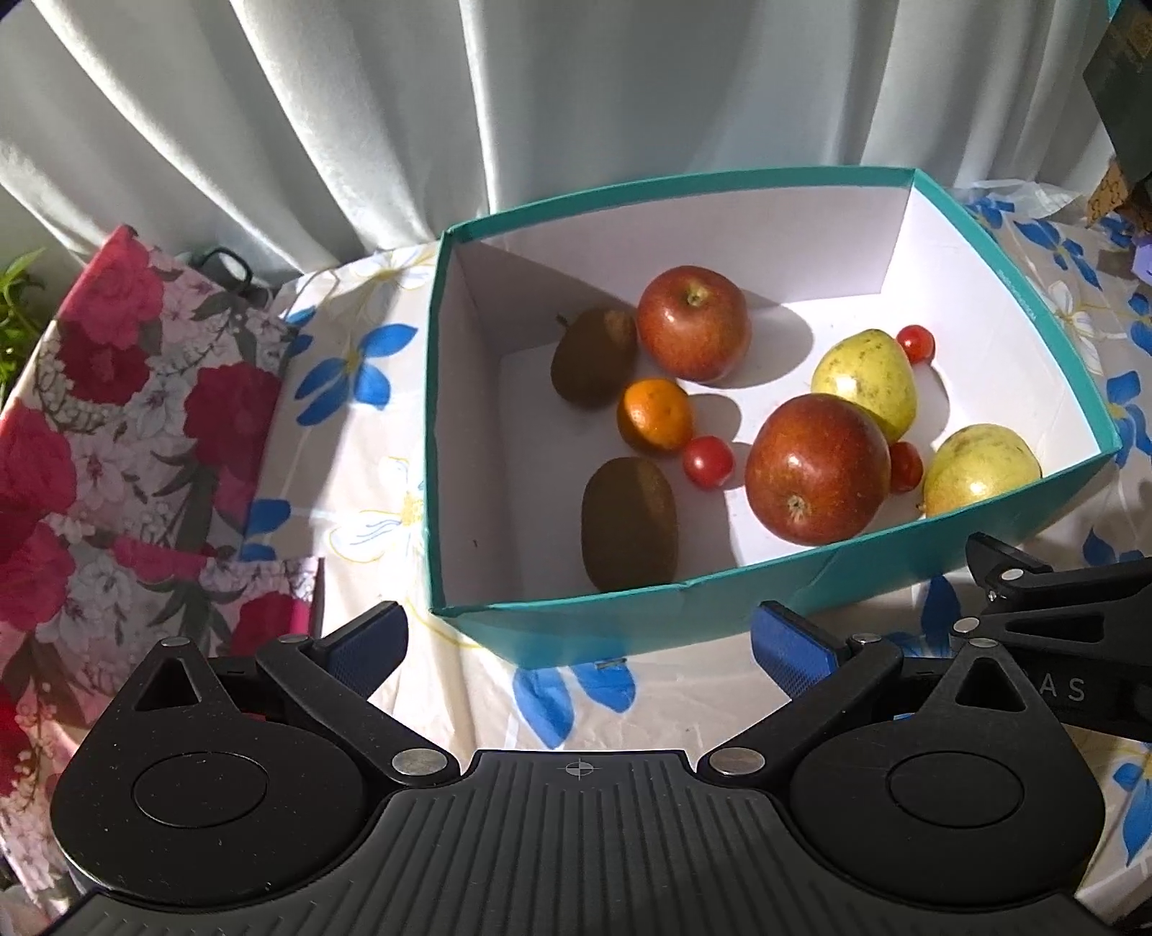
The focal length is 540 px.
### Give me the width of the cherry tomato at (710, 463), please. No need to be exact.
3 cm.

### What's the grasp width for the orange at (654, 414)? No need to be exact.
4 cm.

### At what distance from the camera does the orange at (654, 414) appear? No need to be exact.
27 cm.

